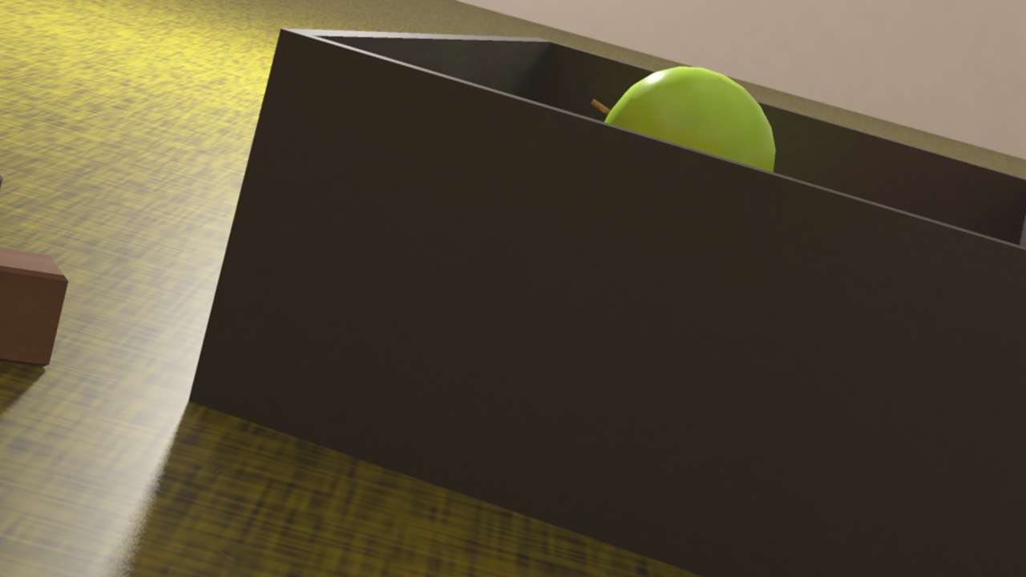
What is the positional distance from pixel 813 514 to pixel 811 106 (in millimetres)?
3194

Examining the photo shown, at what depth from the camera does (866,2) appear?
12.913ft

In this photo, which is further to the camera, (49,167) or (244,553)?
(49,167)

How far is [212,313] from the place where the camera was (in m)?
0.551

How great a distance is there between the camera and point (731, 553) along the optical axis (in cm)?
52.4

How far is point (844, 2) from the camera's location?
12.914 ft

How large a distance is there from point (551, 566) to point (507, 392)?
0.194ft

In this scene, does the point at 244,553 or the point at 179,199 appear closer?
the point at 244,553

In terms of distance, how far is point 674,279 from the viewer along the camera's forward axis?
0.517 metres

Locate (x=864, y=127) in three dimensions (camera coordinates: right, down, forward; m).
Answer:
(0.679, -0.312, 3.428)

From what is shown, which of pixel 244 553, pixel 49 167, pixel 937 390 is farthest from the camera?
pixel 49 167

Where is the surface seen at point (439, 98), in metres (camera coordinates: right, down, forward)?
(-0.022, -0.056, 0.526)

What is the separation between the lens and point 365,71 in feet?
1.738

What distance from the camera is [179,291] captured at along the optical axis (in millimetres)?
690

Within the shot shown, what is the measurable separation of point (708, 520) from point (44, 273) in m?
0.214

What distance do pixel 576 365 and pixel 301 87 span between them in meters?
0.118

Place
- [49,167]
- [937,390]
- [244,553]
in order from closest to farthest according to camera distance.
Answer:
1. [244,553]
2. [937,390]
3. [49,167]

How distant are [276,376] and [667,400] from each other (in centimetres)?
12.2

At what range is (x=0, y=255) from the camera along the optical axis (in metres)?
0.546

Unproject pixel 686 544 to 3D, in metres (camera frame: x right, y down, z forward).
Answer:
(0.052, 0.076, 0.527)

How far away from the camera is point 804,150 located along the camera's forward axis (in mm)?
872

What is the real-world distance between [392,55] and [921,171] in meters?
0.335

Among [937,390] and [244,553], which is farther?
[937,390]
